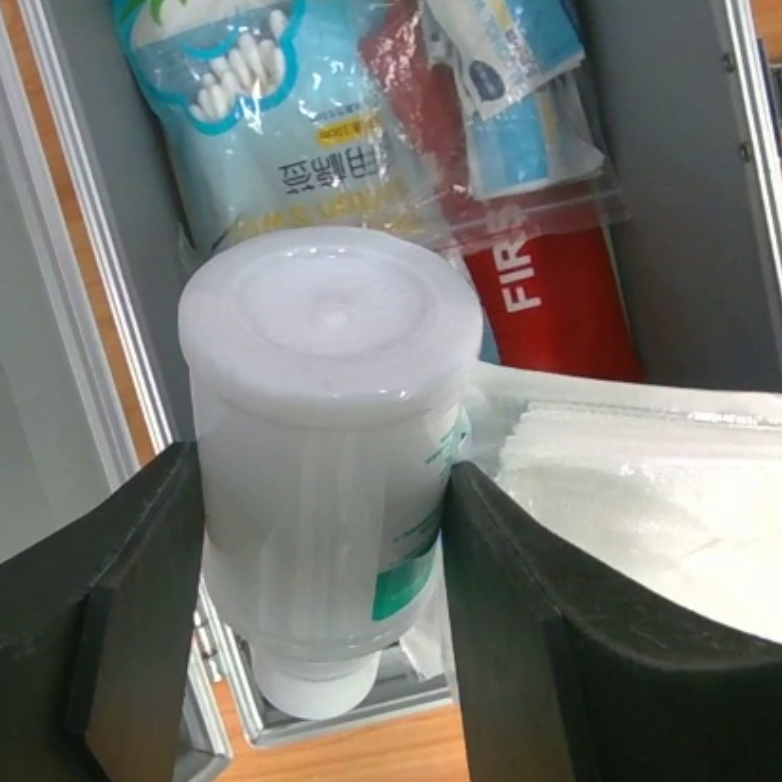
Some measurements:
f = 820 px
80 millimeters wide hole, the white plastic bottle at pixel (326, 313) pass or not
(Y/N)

Y

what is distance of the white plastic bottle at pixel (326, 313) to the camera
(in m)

Depth: 0.120 meters.

